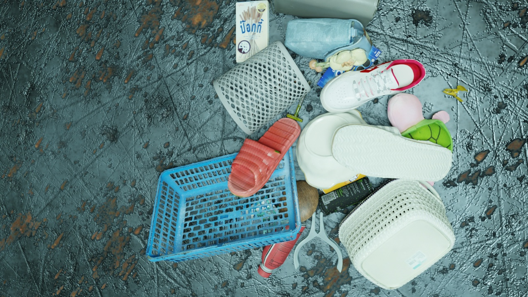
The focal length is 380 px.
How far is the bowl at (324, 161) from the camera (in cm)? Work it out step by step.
Edges: (326, 112), (326, 193)
Real size ≈ 18.7 cm
Size in the image = 193 − 112 = 81 px
Distance = focal length × real size ÷ size in the image = 380 × 18.7 ÷ 81 = 87.7 cm
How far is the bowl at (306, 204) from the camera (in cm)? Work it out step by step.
Edges: (300, 180), (304, 221)
Real size ≈ 10.2 cm
Size in the image = √((304 − 300)² + (221 − 180)²) = 41 px
Distance = focal length × real size ÷ size in the image = 380 × 10.2 ÷ 41 = 94.5 cm
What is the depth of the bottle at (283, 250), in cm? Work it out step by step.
Edges: (302, 224), (266, 277)
Real size ≈ 16.5 cm
Size in the image = √((302 − 266)² + (277 − 224)²) = 64 px
Distance = focal length × real size ÷ size in the image = 380 × 16.5 ÷ 64 = 98.0 cm
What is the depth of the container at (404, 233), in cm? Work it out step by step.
Edges: (352, 263), (442, 200)
Real size ≈ 24.8 cm
Size in the image = √((442 − 352)² + (263 − 200)²) = 110 px
Distance = focal length × real size ÷ size in the image = 380 × 24.8 ÷ 110 = 85.7 cm
